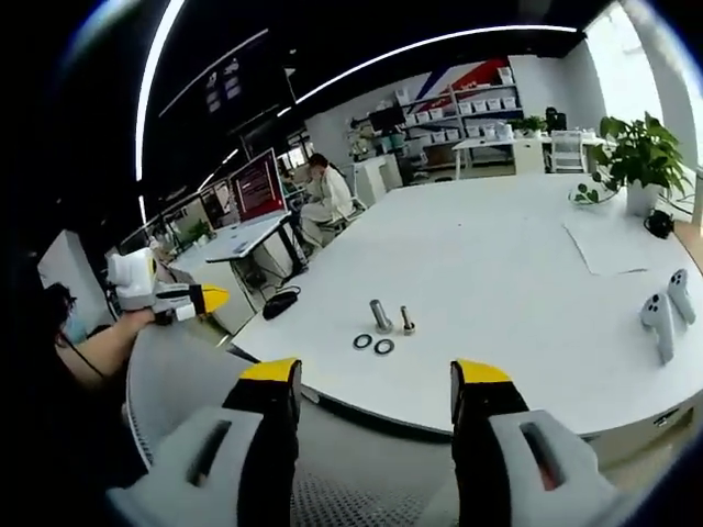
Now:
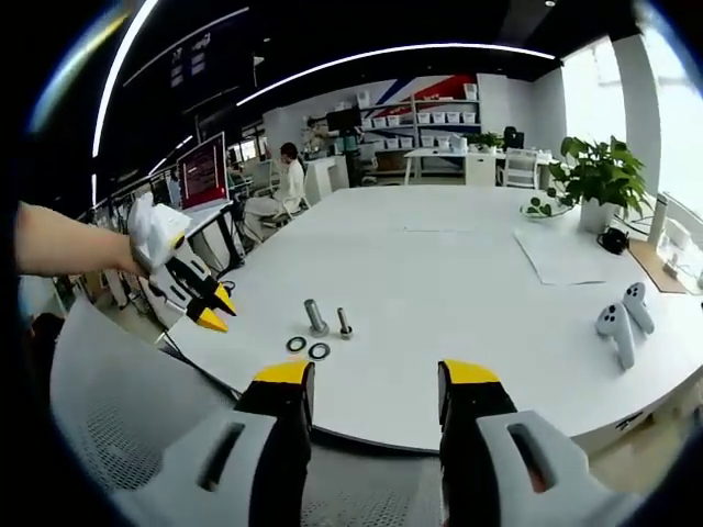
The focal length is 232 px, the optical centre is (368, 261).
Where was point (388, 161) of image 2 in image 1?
[437, 155]
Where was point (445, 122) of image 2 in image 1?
[487, 109]
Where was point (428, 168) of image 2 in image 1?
[478, 158]
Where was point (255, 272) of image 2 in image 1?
[318, 277]
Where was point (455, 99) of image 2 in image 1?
[492, 85]
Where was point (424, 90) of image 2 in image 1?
[460, 79]
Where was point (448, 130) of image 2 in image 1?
[491, 117]
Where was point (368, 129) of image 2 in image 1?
[413, 124]
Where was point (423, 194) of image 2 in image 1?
[474, 189]
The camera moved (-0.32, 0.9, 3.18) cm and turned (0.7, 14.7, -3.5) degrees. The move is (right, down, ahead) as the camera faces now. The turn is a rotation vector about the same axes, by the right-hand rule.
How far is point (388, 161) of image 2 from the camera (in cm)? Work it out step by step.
Same point in image 1: (437, 155)
Lens distortion: too large to triangulate
Depth by eye ≈ 510.8 cm
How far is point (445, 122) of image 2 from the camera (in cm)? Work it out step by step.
Same point in image 1: (487, 109)
Lens distortion: too large to triangulate
Depth by eye ≈ 431.1 cm
